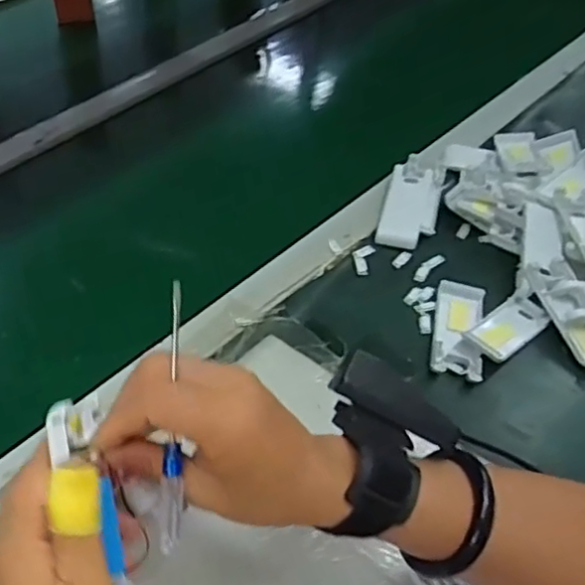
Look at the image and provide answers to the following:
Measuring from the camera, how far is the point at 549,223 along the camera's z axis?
64.1 cm

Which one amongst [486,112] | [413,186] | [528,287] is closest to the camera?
[528,287]

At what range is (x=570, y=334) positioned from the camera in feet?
1.91

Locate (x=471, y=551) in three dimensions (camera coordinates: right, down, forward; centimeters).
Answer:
(9.2, 13.6, 33.4)

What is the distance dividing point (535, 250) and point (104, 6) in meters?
0.83

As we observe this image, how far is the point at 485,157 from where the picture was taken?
2.372 feet

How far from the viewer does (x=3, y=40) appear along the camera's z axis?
0.95m

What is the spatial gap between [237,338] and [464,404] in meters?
0.20

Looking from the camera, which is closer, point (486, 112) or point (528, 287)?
point (528, 287)

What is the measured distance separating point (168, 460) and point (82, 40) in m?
0.82

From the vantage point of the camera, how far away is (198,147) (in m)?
1.11

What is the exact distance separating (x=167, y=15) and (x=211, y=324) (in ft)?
2.38

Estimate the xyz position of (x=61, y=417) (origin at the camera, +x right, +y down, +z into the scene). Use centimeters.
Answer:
(-10.8, 5.8, 27.8)

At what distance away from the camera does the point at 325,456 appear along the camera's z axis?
316 mm

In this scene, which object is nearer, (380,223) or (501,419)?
(501,419)

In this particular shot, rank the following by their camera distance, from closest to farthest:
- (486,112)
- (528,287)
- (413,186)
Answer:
(528,287)
(413,186)
(486,112)

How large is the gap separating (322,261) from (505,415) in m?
0.21

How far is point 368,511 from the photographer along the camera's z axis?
31.2 centimetres

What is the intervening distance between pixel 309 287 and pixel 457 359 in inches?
5.69

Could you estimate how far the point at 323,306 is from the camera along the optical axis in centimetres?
58.8

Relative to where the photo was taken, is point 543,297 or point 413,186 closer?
point 543,297

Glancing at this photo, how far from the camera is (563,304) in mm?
598

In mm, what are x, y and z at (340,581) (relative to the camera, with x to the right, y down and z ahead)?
(31, 192, 408)
